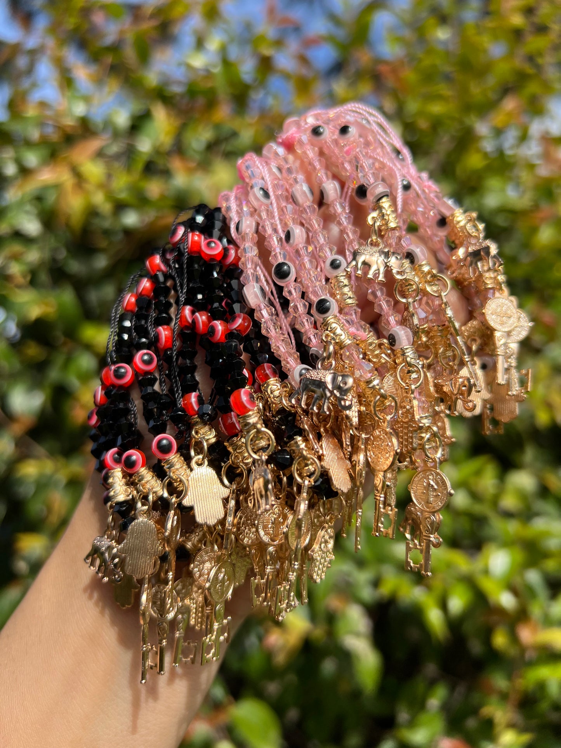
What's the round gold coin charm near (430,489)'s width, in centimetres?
1.1 cm.
